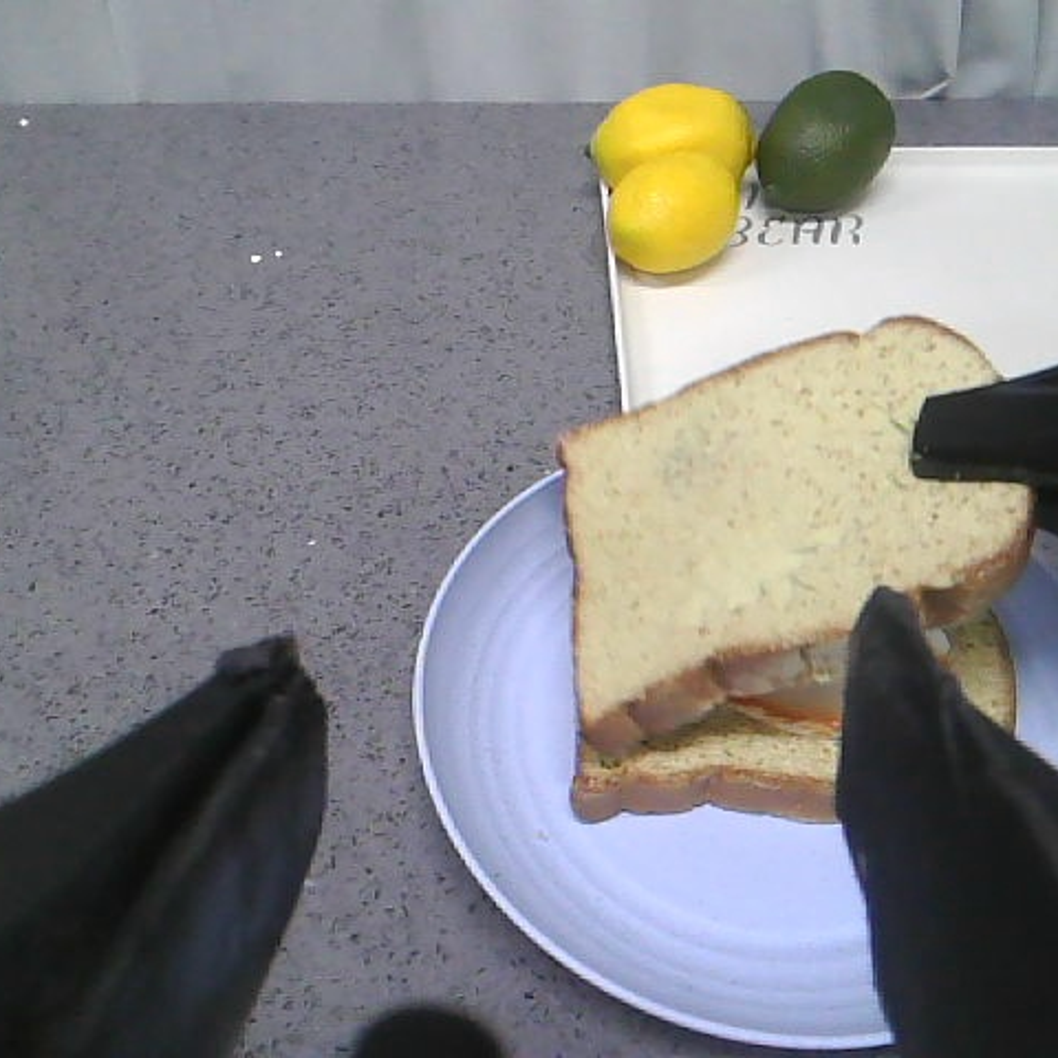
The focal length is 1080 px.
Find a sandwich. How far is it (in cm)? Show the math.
Position in the image: (739, 508)
Edges: (790, 344), (808, 818)
Span in pixels = √((808 − 790)² + (818 − 344)²) = 474 px
Real span ≈ 14.8 cm
Distance from the camera = focal length × real span ÷ span in pixels = 1080 × 14.8 ÷ 474 = 33.7 cm
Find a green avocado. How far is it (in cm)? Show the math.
Position in the image: (827, 142)
Edges: (782, 207), (867, 79)
Span in pixels = √((867 − 782)² + (207 − 79)²) = 154 px
Real span ≈ 7.8 cm
Distance from the camera = focal length × real span ÷ span in pixels = 1080 × 7.8 ÷ 154 = 54.7 cm
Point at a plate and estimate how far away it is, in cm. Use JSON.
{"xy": [715, 920], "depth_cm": 31.6}
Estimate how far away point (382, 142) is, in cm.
65.5
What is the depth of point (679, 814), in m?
0.340
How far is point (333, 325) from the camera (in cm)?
52.1
